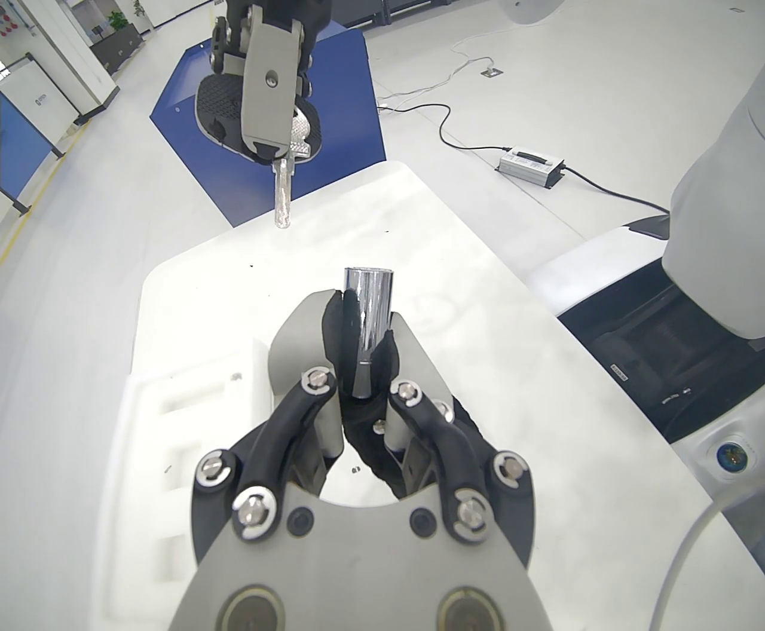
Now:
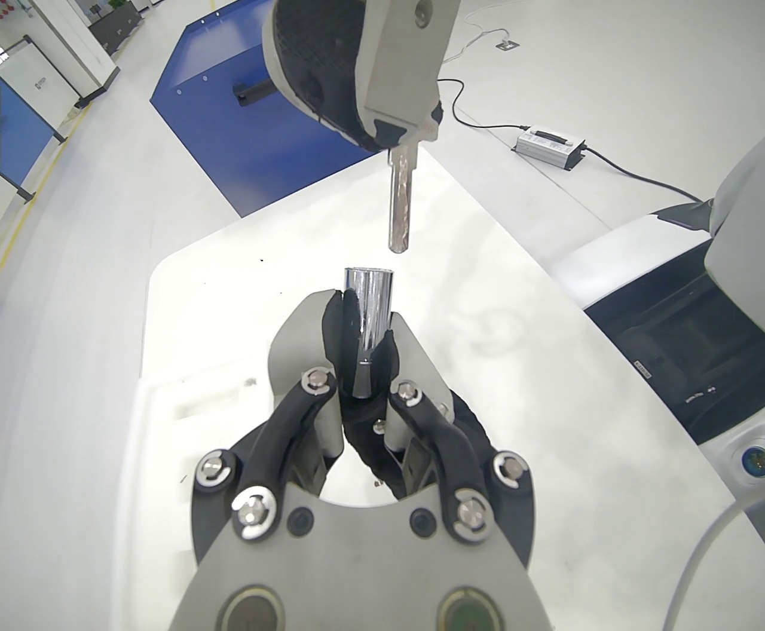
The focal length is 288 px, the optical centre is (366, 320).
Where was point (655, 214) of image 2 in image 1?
[627, 226]
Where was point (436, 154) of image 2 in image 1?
[420, 173]
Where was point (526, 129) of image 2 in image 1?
[508, 150]
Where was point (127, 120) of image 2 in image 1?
[125, 137]
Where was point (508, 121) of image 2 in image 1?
[492, 143]
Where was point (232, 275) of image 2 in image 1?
[223, 279]
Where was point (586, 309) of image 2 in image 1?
[559, 316]
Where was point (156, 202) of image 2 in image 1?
[151, 216]
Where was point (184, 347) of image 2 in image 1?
[174, 347]
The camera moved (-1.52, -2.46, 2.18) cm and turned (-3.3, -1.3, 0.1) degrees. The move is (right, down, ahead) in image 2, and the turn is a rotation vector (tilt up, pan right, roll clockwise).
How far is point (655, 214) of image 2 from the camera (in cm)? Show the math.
Same point in image 1: (627, 226)
Lens distortion: too large to triangulate
Depth ~ 64.9 cm
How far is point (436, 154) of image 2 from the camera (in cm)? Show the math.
Same point in image 1: (420, 173)
Lens distortion: small
With the camera's turn undone = (420, 173) rotated by (3.3, 1.3, -0.1) degrees = (428, 151)
Disparity in x = 428 - 436 = -8 px, too small to triangulate
Depth ~ 147.8 cm
